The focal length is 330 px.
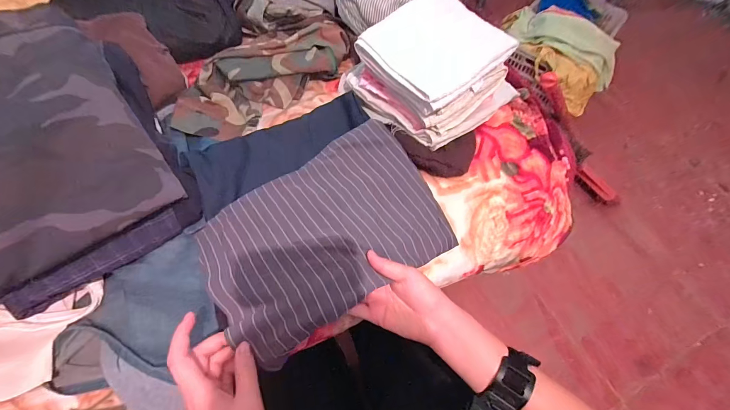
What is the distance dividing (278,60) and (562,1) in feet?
4.372

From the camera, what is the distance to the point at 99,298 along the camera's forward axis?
1.518ft

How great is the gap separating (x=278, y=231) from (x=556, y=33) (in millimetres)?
1298

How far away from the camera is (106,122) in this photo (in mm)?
422

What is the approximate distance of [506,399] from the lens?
1.104ft

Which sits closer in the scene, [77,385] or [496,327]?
[77,385]

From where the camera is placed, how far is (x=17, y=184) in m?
0.362

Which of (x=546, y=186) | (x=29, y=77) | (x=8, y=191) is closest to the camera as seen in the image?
(x=8, y=191)

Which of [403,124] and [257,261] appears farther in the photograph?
[403,124]

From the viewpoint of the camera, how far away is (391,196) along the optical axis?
0.471m

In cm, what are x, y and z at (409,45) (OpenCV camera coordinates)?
(6.8, -24.5, 50.1)

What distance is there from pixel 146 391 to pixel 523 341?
40.98 inches

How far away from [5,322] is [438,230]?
1.857 feet

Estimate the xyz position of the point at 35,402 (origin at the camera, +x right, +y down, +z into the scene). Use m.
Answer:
(-0.414, 0.248, 0.411)

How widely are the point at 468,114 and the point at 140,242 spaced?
0.519 meters

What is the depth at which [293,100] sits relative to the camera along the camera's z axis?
0.636 meters

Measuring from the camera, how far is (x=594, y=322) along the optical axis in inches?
41.96

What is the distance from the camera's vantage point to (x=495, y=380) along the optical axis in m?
0.342

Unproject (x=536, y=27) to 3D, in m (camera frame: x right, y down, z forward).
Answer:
(0.660, -0.682, 1.256)

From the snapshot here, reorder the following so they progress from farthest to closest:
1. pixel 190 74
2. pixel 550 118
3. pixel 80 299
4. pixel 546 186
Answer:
1. pixel 190 74
2. pixel 550 118
3. pixel 546 186
4. pixel 80 299

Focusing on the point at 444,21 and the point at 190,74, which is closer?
the point at 444,21

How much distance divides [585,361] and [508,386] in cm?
94.1

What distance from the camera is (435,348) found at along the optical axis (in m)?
0.364
